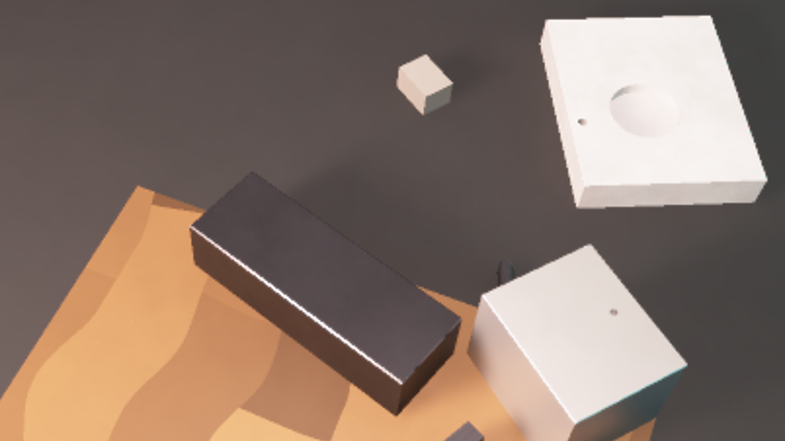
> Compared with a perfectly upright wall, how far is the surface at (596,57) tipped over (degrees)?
90
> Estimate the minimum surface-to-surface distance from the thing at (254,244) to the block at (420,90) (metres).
0.136
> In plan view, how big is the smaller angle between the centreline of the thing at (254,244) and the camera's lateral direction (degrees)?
38
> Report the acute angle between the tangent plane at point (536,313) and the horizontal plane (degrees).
0
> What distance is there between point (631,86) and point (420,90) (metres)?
0.141
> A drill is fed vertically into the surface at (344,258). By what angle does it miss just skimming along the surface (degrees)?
90
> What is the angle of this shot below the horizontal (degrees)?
54
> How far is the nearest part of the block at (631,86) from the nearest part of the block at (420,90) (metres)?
0.071
